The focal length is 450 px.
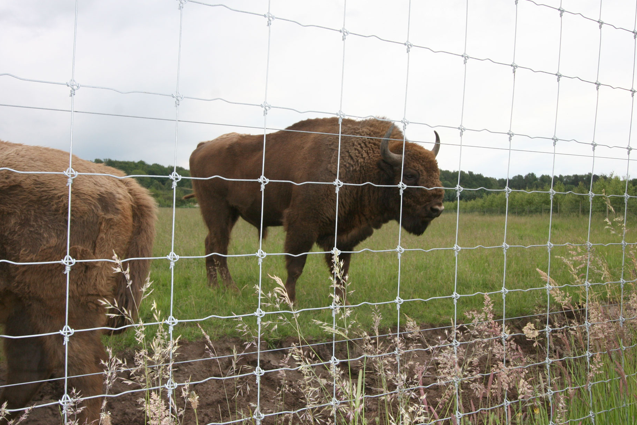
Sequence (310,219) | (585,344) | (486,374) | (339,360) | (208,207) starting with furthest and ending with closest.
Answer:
(208,207) > (310,219) > (585,344) > (486,374) > (339,360)

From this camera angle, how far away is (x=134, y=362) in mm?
3295

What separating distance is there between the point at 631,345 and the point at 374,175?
272 centimetres

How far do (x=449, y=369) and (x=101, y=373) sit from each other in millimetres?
1743

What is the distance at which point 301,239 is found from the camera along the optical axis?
4.85 meters

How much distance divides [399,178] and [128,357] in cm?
316

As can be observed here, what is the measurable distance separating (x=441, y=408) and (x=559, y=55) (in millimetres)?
2550

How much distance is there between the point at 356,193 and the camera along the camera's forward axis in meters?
4.96

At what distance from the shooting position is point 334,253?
7.01ft

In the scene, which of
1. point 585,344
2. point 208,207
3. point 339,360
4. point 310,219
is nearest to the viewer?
point 339,360

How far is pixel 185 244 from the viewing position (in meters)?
7.31

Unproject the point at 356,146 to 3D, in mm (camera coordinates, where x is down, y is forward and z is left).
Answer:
(-732, 4957, -418)

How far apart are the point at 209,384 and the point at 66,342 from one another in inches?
59.8

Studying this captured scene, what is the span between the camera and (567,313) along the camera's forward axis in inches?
193

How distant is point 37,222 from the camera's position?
242 cm

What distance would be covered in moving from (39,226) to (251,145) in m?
3.58

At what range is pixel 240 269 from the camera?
6.23 m

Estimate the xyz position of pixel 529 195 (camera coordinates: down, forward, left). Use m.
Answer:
(-0.40, 10.59, -4.99)

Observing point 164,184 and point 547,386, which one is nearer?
point 164,184

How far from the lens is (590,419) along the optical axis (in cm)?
251

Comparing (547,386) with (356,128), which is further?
(356,128)

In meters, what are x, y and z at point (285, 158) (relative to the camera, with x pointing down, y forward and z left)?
(-0.62, 5.24, 0.38)

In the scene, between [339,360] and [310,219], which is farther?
[310,219]
